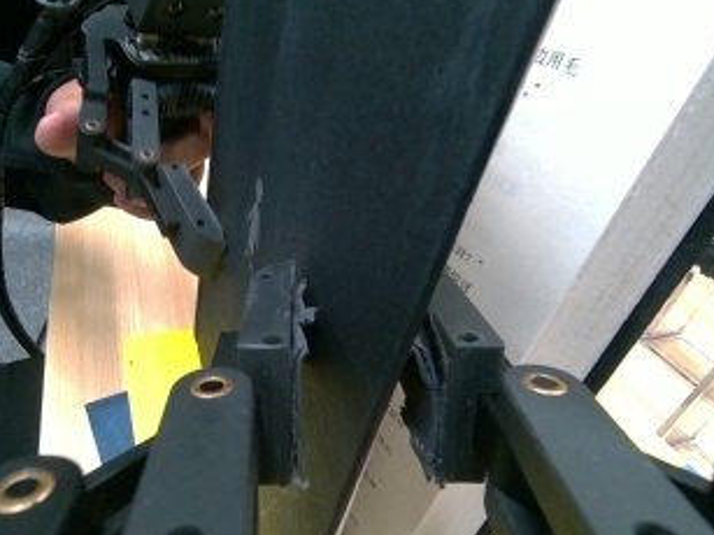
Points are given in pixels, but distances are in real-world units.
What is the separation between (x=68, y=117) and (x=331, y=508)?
202 millimetres

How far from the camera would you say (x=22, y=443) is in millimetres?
311

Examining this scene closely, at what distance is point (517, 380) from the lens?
2.96 inches

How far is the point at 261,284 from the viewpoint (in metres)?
0.095

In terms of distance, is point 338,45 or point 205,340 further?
point 205,340

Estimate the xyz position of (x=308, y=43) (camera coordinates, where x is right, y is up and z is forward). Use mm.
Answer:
(-10, 44, 98)

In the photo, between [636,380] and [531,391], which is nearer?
[531,391]

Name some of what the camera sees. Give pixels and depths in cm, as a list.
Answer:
- black book (359, 138): 8.1 cm

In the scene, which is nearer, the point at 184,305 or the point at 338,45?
the point at 338,45

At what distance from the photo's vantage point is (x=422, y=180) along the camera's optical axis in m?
0.068

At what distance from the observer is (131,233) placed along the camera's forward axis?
0.409 metres

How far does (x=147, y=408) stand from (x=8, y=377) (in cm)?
22.9

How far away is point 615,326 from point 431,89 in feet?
0.221

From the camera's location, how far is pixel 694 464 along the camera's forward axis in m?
0.333

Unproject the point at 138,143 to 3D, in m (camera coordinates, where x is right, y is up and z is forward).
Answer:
(-0.083, 0.047, 0.184)

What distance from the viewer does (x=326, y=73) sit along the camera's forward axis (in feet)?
0.299

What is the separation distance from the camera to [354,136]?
8.3cm

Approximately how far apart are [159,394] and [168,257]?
8.04 inches
